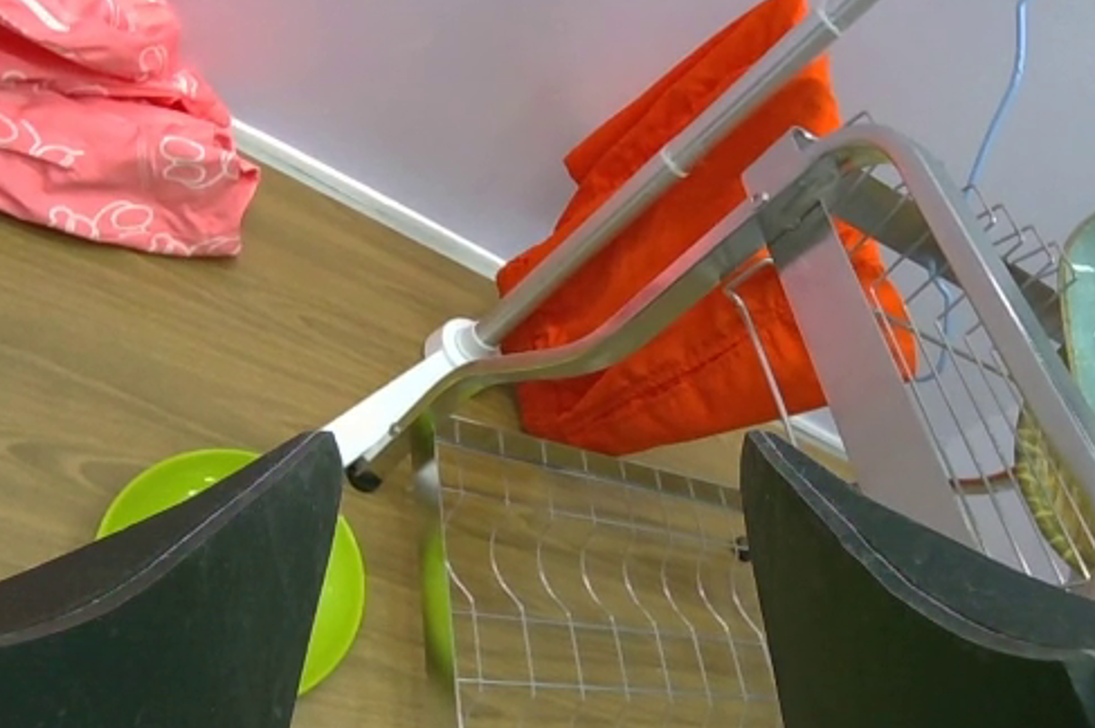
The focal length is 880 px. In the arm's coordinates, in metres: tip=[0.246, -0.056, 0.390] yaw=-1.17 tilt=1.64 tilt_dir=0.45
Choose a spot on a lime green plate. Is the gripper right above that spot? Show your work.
Lime green plate: pixel (176, 479)
Going straight down, the gripper lands: below the picture
Offset right in the picture ≈ 0.003 m
Offset up in the picture ≈ 0.209 m
Picture right, in the arm's axes = (cos(yaw), sin(yaw)) = (cos(-1.17), sin(-1.17)) = (0.390, -0.921)
Picture up, in the arm's axes = (-sin(yaw), cos(yaw)) = (0.921, 0.390)
Move = offset right × picture right + offset up × picture up = 0.003 × (0.390, -0.921) + 0.209 × (0.921, 0.390) = (0.194, 0.079) m
Target = tip + move = (0.246, -0.056) + (0.194, 0.079) = (0.440, 0.023) m
Distance to move = √(0.194² + 0.079²) = 0.209 m
Lined up (within 0.02 m)? 0.209 ≥ 0.02, so no
